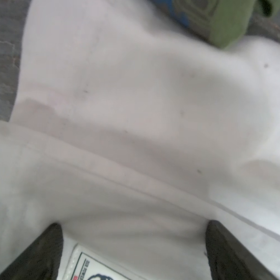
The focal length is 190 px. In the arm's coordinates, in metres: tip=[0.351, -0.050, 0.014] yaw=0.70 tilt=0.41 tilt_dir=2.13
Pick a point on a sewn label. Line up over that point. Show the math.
Sewn label: at (101, 279)
Spot straight below the gripper: (132, 238)
Error right in the image: about -0.015 m
Error up in the image: about -0.023 m
Image right, in the arm's axes = (cos(yaw), sin(yaw)) = (cos(0.70), sin(0.70)) = (0.765, 0.644)
Image up, in the arm's axes = (-sin(yaw), cos(yaw)) = (-0.644, 0.765)
Move = error right * image right + error up * image up = -0.015 * (0.765, 0.644) + (-0.023) * (-0.644, 0.765) = (0.003, -0.027) m
New position = tip + move = (0.351, -0.050) + (0.003, -0.027) = (0.354, -0.077) m
Length of the move = sqrt(0.003^2 + (-0.027)^2) = 0.027 m
Lined up already (within 0.02 m)? 0.027 >= 0.02, so no
